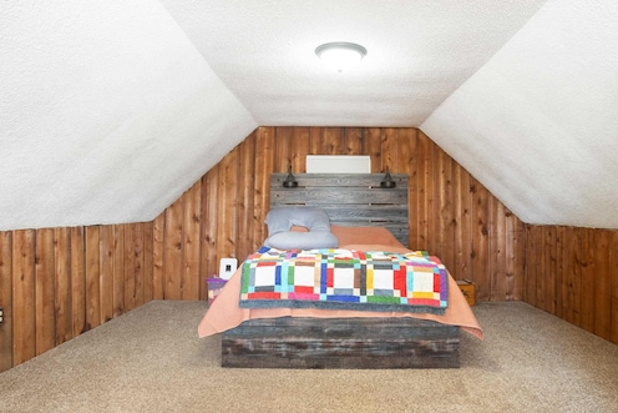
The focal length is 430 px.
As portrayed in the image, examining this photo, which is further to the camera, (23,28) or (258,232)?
(258,232)

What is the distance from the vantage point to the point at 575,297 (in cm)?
359

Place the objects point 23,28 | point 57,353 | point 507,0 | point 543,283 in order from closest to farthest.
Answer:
point 23,28, point 507,0, point 57,353, point 543,283

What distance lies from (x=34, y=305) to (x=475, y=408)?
2800mm

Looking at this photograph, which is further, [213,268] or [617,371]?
[213,268]

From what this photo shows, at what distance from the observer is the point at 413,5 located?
80.5 inches

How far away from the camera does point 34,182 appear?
8.31 ft

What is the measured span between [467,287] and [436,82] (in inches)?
83.9

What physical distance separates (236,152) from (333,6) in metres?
2.88

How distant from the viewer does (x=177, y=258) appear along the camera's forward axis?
15.5 ft

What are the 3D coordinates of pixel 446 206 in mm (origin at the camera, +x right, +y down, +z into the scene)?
(1518, 3, 4652)

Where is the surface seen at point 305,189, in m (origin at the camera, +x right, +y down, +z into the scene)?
(-0.03, -0.18, 4.64)

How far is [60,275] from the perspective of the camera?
3.22 metres

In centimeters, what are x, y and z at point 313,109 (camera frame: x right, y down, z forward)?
(5, -89, 398)

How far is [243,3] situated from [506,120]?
2.01 metres

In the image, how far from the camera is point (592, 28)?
1.83 meters

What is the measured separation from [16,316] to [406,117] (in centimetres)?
351

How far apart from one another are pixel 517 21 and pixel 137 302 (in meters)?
4.07

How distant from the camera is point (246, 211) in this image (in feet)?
15.5

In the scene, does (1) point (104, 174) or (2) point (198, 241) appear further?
(2) point (198, 241)

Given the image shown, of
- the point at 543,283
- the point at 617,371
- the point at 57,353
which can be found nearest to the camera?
the point at 617,371

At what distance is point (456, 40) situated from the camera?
241 centimetres

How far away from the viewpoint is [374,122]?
14.7 ft
